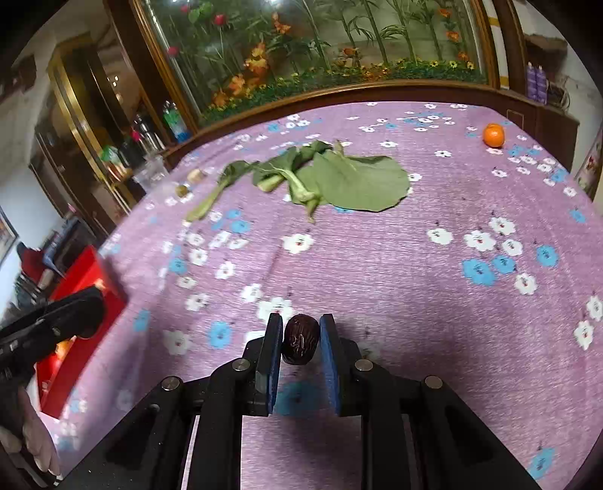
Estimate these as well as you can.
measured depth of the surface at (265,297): 16.8 cm
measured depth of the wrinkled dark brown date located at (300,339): 11.3 cm
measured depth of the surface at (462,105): 33.4 cm
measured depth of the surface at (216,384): 6.7 cm
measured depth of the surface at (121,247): 34.5 cm
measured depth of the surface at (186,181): 43.7 cm
